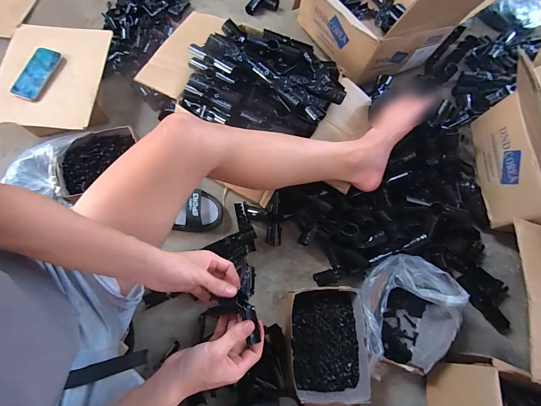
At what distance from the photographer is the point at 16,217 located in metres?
0.330

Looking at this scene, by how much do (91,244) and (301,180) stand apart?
1.319ft

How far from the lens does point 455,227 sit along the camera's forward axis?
675mm

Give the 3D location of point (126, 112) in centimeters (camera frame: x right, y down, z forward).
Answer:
(-43.0, -26.9, 82.4)

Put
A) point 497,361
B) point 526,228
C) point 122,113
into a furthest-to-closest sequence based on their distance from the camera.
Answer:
point 122,113 → point 526,228 → point 497,361

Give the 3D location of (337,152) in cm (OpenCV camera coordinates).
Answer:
(13.4, -10.3, 59.6)

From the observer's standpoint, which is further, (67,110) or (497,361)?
(67,110)

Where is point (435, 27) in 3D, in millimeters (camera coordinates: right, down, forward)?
(401, -431, 743)

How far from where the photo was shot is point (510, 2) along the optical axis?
96.0 cm

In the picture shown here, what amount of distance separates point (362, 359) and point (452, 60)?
2.887ft

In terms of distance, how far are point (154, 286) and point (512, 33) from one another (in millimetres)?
1238

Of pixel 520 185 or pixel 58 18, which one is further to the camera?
pixel 58 18

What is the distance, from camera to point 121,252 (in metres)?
0.381

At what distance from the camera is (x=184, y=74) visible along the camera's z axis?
668 millimetres

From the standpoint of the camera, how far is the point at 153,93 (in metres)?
0.797

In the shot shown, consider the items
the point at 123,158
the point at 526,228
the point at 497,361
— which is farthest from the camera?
the point at 526,228

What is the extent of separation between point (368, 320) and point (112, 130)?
725 mm

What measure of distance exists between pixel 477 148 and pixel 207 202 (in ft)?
2.393

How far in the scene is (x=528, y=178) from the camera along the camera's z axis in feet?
2.226

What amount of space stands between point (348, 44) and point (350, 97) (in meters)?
0.201

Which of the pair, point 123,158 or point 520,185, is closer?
point 123,158

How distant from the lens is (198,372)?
1.181 feet

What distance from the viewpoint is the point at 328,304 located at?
0.646 meters
